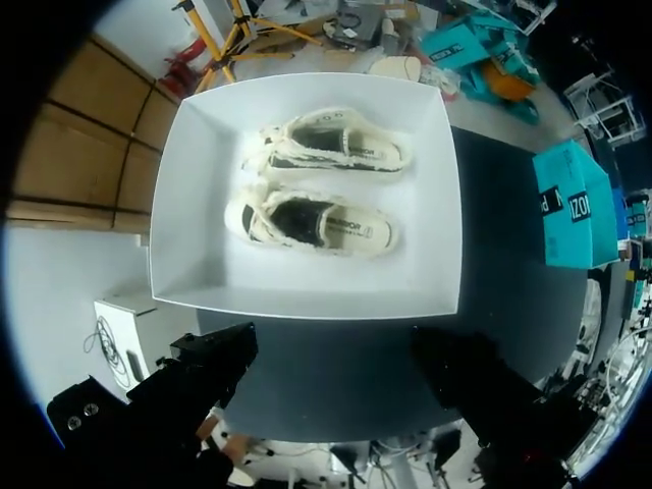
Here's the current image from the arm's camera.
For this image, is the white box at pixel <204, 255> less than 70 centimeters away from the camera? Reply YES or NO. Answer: YES
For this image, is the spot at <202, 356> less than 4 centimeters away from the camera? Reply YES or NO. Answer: NO
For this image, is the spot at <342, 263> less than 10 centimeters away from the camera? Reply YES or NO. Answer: NO
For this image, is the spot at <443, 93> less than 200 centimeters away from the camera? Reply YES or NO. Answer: YES
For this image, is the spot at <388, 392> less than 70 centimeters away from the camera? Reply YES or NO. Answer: YES
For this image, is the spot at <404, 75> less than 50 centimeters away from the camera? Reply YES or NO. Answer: NO
